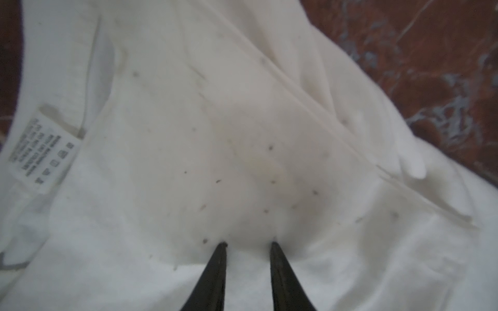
### Specify the displacement of the fingertips to the care label, resolved along the gripper's left-right, up-down and forward-back axes.
Move the gripper 90 mm left, 54 mm up and 10 mm forward.

